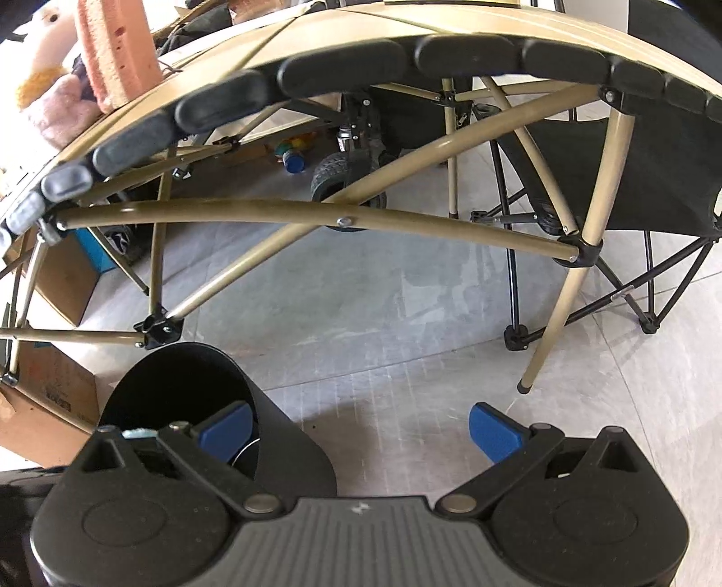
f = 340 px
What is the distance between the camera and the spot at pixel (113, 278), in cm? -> 89.5 centimeters
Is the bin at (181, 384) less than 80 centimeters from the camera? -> yes
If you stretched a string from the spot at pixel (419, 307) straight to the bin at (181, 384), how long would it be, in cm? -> 43.0 centimeters
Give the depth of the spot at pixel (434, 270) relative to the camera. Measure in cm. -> 66.2 centimeters
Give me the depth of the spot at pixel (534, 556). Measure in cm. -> 3.9 centimeters
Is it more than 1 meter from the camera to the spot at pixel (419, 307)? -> no
